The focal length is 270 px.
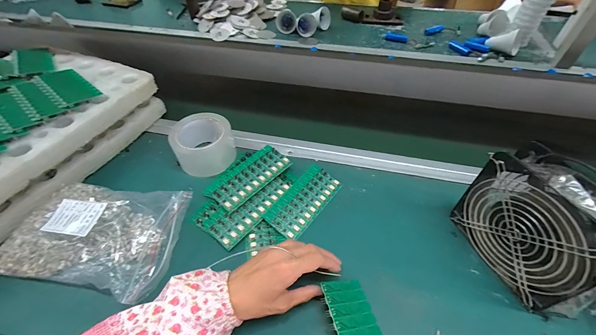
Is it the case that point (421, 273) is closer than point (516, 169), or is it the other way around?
point (516, 169)

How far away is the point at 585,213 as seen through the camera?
262 mm

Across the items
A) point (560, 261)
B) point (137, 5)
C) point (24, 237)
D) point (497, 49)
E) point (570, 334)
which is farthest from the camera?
point (137, 5)

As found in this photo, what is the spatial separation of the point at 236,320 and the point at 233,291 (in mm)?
29

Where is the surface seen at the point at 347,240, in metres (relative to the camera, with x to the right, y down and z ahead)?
(0.074, 0.109, 0.408)

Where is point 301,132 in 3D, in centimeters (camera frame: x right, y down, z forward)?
(1.1, -10.3, 80.1)

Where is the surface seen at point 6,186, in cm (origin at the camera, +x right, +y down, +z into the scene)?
(-40.6, 2.7, 37.3)

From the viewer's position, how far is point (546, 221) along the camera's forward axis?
0.29 m

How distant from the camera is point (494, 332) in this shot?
0.32m

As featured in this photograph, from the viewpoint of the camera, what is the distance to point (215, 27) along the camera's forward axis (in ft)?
3.01

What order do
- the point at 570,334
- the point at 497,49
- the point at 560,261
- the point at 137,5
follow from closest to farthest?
1. the point at 560,261
2. the point at 570,334
3. the point at 497,49
4. the point at 137,5

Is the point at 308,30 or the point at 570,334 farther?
the point at 308,30

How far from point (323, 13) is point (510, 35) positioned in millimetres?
547

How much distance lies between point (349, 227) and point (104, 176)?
1.483ft

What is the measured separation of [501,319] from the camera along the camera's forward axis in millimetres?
331

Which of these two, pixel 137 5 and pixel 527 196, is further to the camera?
pixel 137 5

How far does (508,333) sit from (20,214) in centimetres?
68.4

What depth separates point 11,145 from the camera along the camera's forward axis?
41.4cm

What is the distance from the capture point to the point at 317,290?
12.89 inches

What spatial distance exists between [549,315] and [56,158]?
725 mm

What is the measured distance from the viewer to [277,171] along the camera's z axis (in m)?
0.46

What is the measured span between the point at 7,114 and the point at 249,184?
17.62 inches

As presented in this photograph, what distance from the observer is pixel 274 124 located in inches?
29.58
